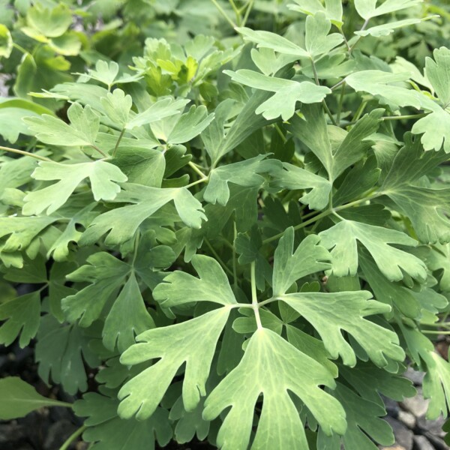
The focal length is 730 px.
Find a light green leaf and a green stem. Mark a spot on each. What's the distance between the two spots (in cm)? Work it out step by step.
Light green leaf: at (142, 211), depth ≈ 28.0 cm
Green stem: at (324, 214), depth ≈ 30.0 cm
Offset in the image plane ≈ 7.2 cm
Depth offset = 30.0 - 28.0 = 2.0 cm
Distance = sqrt(offset in the image plane^2 + depth offset^2) = sqrt(7.2^2 + 2.0^2) = 7.5 cm
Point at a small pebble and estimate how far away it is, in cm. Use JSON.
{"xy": [415, 404], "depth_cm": 38.1}
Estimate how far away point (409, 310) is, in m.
0.286
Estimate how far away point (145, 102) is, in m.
0.339
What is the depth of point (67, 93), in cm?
32.5
